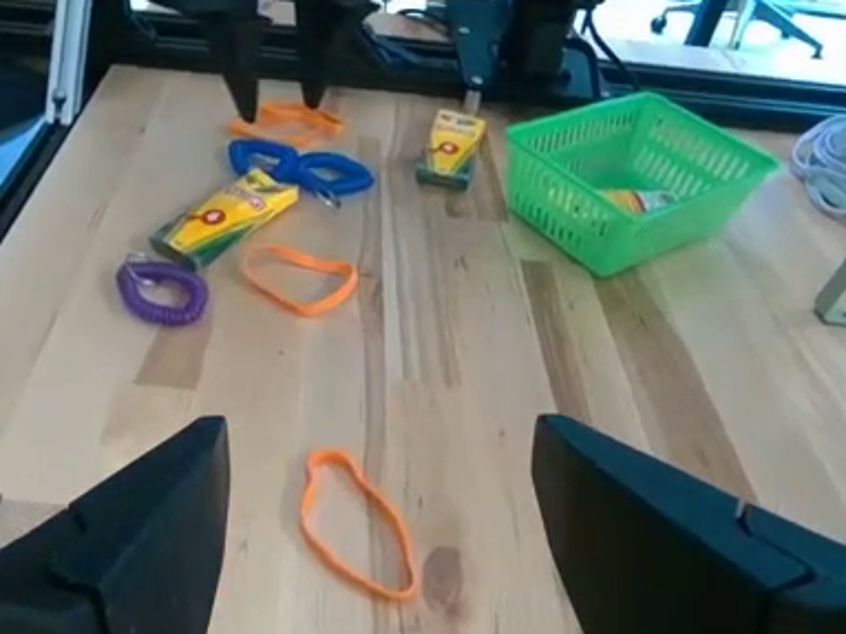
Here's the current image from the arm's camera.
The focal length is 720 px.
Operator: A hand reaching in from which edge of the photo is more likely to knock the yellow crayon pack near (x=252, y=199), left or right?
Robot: left
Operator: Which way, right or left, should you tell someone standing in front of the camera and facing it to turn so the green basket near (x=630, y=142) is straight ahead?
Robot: left
